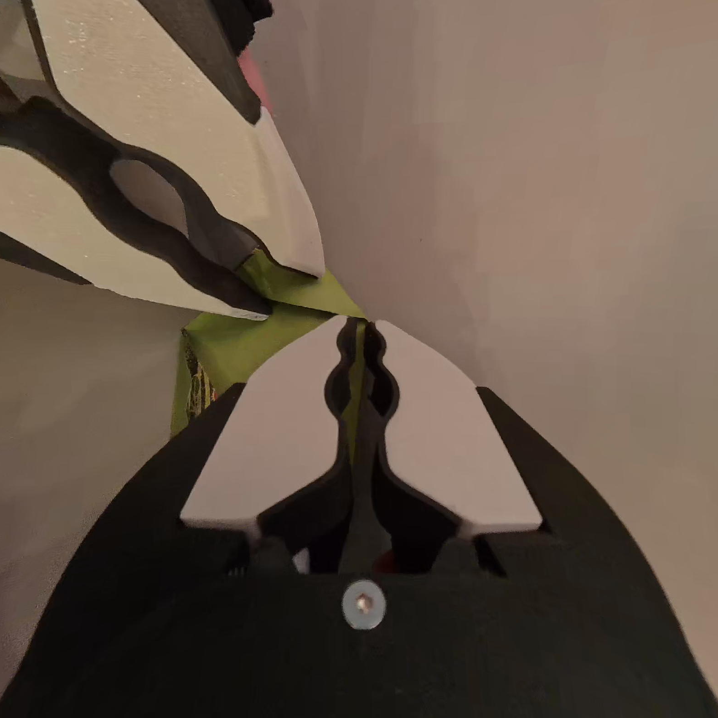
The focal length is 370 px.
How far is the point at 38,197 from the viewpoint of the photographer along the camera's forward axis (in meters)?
0.092

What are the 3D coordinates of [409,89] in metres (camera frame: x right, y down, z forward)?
(0.021, -0.111, 0.149)

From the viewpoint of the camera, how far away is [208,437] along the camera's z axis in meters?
0.079

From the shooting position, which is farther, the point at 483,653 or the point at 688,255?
the point at 688,255

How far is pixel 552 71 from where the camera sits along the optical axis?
0.145m

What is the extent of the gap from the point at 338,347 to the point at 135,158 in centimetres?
12.8

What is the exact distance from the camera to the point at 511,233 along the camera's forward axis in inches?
5.66

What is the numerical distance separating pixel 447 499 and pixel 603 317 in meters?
0.114

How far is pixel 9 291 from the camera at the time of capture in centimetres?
15.8

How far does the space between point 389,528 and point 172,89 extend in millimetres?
104

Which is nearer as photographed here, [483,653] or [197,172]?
[483,653]

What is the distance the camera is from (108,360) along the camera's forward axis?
0.154m

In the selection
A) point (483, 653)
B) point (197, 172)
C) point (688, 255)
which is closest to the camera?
point (483, 653)

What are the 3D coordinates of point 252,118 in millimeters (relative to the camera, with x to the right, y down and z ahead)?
(-25, -57, 86)

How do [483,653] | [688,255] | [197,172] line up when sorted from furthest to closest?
1. [688,255]
2. [197,172]
3. [483,653]

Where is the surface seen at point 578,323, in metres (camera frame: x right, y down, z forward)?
(0.085, -0.014, 0.141)

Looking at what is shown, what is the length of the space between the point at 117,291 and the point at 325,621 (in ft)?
0.368

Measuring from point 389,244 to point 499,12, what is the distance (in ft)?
0.347

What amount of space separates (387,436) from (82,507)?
14.6 cm

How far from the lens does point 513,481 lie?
0.070 metres

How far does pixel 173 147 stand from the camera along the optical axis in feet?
0.286

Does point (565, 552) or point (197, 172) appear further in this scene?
point (197, 172)

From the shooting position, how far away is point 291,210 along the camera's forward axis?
10.7 centimetres
